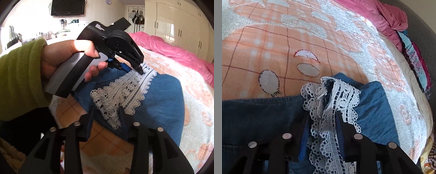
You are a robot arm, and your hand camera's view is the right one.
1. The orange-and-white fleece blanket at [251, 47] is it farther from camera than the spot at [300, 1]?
no
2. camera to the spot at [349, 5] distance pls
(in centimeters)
55.5
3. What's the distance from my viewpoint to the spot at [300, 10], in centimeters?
23.8
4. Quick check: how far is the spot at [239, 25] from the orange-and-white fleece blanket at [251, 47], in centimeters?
5.7
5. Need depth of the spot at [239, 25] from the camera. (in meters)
0.117
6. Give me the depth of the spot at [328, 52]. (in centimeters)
20.5
